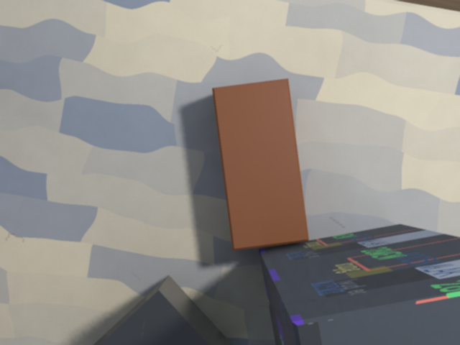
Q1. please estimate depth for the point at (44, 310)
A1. 38.6 centimeters

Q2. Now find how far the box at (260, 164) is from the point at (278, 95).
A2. 2.8 centimeters

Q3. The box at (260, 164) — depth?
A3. 36.2 centimeters

